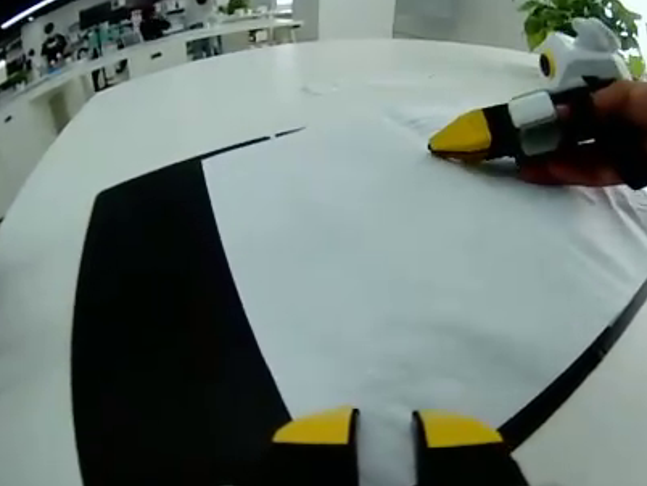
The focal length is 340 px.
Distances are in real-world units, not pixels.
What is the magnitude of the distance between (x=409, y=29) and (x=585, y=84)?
11.681 feet

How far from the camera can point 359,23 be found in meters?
2.442

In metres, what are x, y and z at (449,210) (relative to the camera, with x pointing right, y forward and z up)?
(0.081, 0.209, 0.022)

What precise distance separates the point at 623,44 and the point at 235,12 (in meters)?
5.524

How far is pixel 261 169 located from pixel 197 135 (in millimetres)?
135

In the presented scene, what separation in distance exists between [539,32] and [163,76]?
0.961 m

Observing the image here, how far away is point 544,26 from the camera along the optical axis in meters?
0.595

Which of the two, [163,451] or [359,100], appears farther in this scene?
[359,100]

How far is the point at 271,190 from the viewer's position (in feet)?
0.796

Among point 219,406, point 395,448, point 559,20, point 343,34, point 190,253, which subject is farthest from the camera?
point 343,34

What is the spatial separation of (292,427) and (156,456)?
0.067 metres

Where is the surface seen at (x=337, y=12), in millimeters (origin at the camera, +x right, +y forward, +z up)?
(21, 2307, 1880)

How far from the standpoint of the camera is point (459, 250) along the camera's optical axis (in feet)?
0.591

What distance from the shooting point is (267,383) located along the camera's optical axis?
0.133 meters

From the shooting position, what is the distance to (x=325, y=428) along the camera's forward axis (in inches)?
3.78

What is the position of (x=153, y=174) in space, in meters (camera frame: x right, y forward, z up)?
(-0.162, 0.286, 0.063)

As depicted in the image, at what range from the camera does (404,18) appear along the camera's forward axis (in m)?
2.930

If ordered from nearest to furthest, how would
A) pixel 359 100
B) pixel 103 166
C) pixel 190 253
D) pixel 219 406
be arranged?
pixel 219 406 → pixel 190 253 → pixel 103 166 → pixel 359 100

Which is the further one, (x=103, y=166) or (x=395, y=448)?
(x=103, y=166)

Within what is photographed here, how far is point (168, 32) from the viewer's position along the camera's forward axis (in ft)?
10.558

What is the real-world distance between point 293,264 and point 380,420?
96 millimetres

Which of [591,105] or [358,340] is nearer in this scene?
[358,340]

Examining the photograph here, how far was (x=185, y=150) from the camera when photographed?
318 mm
